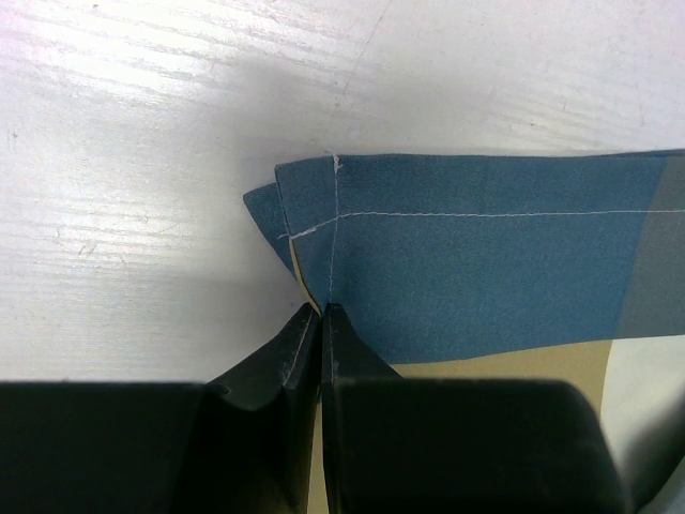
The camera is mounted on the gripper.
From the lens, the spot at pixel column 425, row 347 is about 16.2 cm away.
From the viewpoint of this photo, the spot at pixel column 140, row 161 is 12.1 cm away.
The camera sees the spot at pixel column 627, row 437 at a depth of 20.4 cm.
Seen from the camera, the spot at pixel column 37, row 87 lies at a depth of 11.0 cm.
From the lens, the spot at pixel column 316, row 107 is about 12.5 cm away.
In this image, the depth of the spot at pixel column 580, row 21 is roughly 13.2 cm.
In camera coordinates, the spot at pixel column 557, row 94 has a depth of 13.9 cm.
